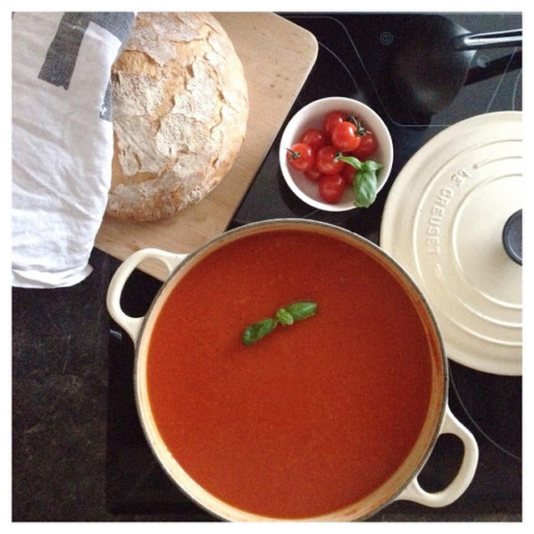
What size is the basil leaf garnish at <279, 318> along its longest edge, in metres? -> 0.075 metres
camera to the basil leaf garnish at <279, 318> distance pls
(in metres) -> 0.887 metres
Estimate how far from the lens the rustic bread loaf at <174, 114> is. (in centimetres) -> 89.3 centimetres
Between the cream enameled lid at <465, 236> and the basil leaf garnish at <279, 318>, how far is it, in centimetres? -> 21.2 centimetres
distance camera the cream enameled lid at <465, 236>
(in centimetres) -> 95.8 centimetres
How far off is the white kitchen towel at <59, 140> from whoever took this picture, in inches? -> 34.6 inches
